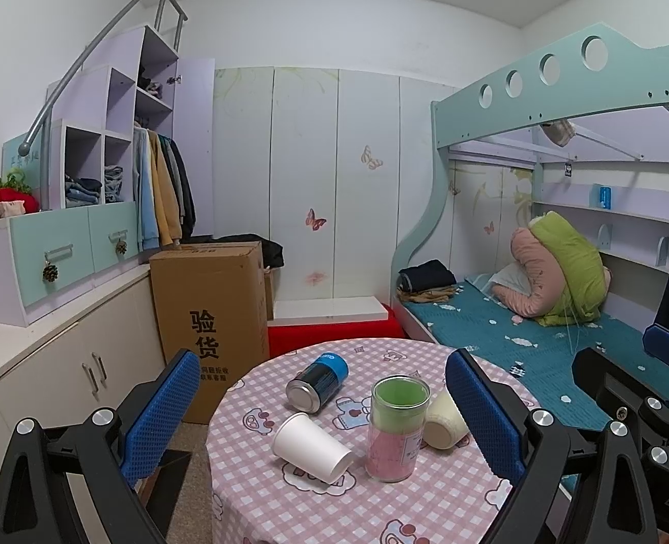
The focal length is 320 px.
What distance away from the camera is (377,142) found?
1794mm

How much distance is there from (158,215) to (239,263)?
479 mm

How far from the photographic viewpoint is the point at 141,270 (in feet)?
3.667

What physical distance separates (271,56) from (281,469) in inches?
80.33

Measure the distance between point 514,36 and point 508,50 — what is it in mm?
223

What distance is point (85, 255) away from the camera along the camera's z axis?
0.802 meters

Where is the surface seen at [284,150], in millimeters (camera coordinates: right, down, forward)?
(-289, -714, 1733)

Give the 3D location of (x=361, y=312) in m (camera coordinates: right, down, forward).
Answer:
(0.149, 0.223, 1.731)

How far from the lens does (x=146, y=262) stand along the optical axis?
125.5cm

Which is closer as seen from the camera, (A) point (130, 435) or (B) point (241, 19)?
(A) point (130, 435)

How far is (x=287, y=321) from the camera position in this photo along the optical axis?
1641mm

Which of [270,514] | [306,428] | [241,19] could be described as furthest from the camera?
[241,19]

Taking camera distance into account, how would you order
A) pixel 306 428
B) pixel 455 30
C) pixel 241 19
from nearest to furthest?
pixel 306 428 → pixel 241 19 → pixel 455 30

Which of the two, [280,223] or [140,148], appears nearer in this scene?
[140,148]

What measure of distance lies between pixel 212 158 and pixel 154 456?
1.887 m

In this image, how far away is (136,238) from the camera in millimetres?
1165

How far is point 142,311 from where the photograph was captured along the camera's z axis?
105.0cm

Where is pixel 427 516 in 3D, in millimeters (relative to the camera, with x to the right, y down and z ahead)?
(110, 282, 270)

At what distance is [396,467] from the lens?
32.2 cm

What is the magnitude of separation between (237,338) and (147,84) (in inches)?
54.11

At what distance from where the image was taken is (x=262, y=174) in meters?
1.749

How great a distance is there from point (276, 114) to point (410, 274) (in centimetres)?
123.7

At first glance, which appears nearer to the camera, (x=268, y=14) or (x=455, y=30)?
(x=268, y=14)
